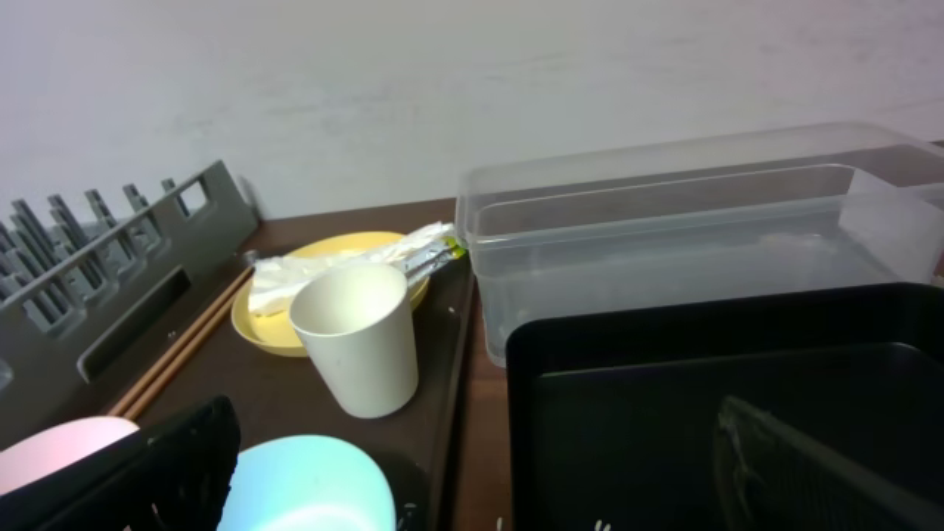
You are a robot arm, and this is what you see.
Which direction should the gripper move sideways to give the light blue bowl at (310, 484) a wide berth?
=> right
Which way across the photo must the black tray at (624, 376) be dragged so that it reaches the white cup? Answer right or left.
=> left
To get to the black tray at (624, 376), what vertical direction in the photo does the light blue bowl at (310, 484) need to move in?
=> up
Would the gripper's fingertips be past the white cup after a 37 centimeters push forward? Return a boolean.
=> true
